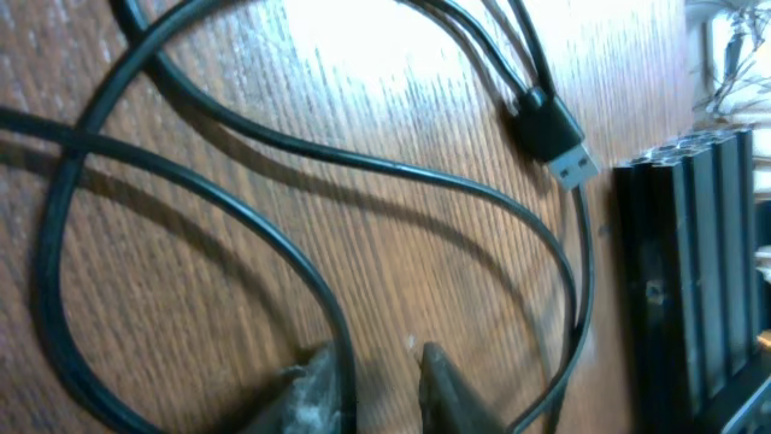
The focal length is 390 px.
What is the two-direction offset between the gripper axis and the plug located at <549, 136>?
Right by 5.0 cm, up by 4.4 cm.

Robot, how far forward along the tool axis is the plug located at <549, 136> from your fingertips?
4.5 cm.

